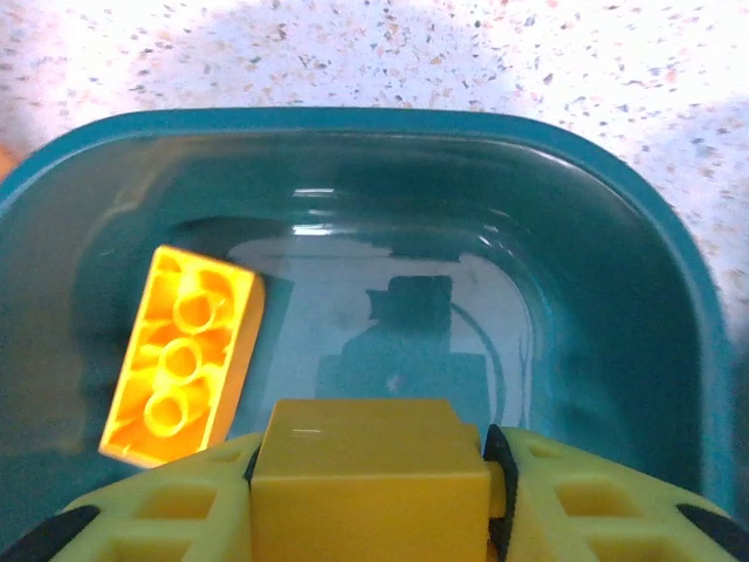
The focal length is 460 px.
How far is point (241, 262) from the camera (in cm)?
15.4
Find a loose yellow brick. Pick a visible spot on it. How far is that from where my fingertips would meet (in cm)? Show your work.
Where the fingertips would meet: pixel (383, 455), depth ≈ 9.3 cm
Loose yellow brick: pixel (180, 358), depth ≈ 13.9 cm
Forward = object depth − fingertip depth = 13.9 − 9.3 = 4.6 cm
Right of the fingertips ≈ -6.1 cm
Down from the fingertips ≈ -1.2 cm
Total distance = √(forward² + right² + down²) = √(4.6² + (-6.1)² + (-1.2)²) = 7.7 cm
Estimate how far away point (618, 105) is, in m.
0.155
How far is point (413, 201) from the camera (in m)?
0.140
